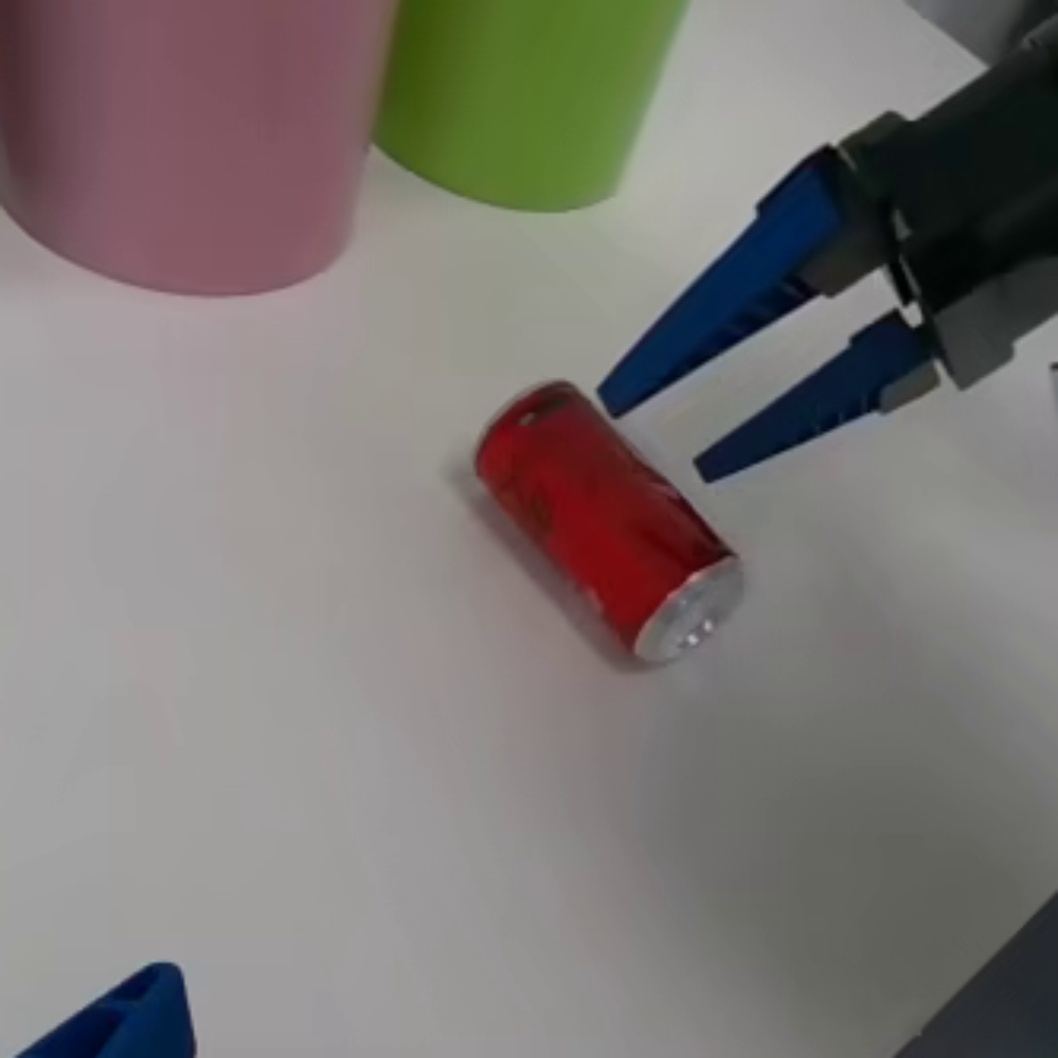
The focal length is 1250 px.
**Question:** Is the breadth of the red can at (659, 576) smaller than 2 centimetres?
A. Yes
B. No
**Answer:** B

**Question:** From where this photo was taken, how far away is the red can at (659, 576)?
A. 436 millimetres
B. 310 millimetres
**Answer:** A

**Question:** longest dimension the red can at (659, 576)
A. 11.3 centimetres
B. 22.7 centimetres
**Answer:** A

